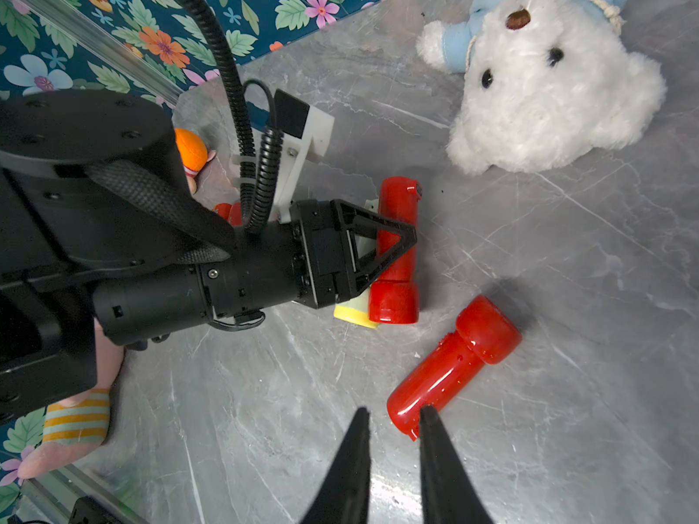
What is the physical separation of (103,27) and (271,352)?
0.724 metres

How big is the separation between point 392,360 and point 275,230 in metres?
0.163

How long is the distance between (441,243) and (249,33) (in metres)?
0.551

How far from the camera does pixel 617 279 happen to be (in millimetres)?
198

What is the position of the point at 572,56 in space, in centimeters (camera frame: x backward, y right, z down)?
(-17.4, 14.7, -12.7)

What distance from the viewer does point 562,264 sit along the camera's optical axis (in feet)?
0.726

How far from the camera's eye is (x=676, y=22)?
0.702 feet

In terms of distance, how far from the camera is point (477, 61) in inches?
8.38

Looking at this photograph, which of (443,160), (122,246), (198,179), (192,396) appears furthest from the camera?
(198,179)

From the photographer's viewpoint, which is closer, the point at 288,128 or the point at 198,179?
the point at 288,128

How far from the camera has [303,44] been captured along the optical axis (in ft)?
1.707

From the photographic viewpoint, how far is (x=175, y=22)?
0.594 metres

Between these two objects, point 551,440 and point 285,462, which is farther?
point 285,462

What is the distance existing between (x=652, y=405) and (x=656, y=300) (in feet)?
0.218

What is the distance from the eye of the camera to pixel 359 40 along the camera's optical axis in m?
0.444

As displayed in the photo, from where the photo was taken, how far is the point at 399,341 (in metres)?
0.285

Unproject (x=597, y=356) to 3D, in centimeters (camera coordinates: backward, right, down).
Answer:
(-19.5, 18.2, 6.5)

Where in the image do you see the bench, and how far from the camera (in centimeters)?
(635, 318), 18.7 centimeters
